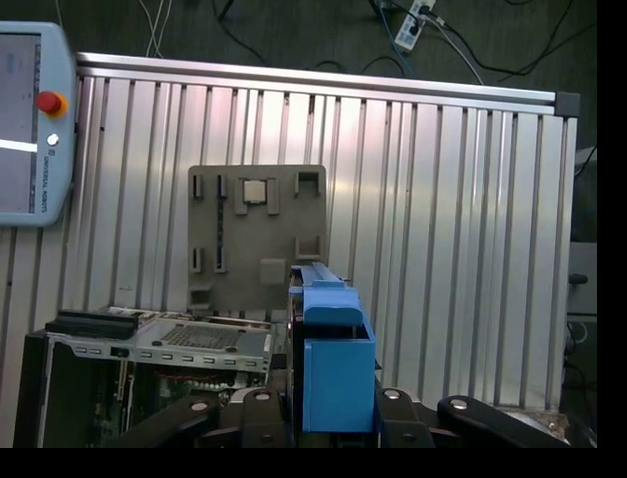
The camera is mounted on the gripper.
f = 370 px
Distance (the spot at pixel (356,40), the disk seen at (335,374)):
155 centimetres
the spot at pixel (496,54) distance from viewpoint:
145 centimetres
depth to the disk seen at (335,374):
11 centimetres
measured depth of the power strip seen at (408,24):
141 centimetres
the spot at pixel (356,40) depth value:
143 centimetres
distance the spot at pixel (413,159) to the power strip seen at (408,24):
110 centimetres
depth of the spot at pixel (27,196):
53 centimetres
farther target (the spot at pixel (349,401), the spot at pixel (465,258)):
the spot at pixel (465,258)
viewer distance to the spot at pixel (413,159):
57 centimetres
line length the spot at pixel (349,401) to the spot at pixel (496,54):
171 centimetres
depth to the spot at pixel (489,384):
56 centimetres
